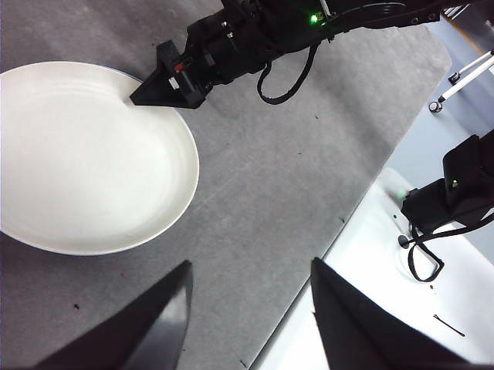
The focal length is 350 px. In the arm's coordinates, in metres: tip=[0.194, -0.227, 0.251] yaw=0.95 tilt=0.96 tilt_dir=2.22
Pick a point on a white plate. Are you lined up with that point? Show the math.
White plate: at (86, 163)
Where the gripper would land if lowered vertically: (152, 345)
Gap right in the picture ≈ -0.085 m
Gap up in the picture ≈ 0.148 m
Picture right, in the arm's axes = (cos(yaw), sin(yaw)) = (cos(0.95), sin(0.95)) = (0.582, 0.813)
Picture up, in the arm's axes = (-sin(yaw), cos(yaw)) = (-0.813, 0.582)
Move = gap right × picture right + gap up × picture up = -0.085 × (0.582, 0.813) + 0.148 × (-0.813, 0.582) = (-0.170, 0.017) m
Target = tip + move = (0.194, -0.227) + (-0.170, 0.017) = (0.024, -0.210) m
Distance to move = √((-0.170)² + 0.017²) = 0.171 m
Lined up (within 0.02 m)? 0.171 ≥ 0.02, so no
